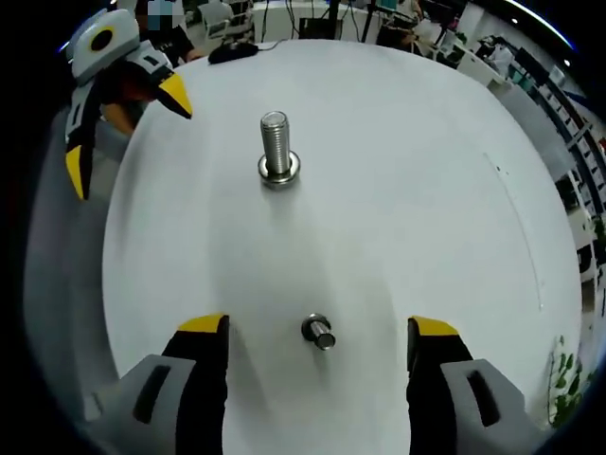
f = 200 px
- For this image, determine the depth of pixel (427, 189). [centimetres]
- Pixel (427, 189) sits about 18.2 centimetres away.
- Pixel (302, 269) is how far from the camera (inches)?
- Maybe 5.8 inches.
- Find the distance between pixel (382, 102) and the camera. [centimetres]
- Close to 23.2 centimetres.
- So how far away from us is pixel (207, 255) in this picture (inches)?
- Maybe 5.8 inches.
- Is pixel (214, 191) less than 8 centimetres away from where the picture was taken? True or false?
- false
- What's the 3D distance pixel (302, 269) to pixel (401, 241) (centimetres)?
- Just about 8.8 centimetres.
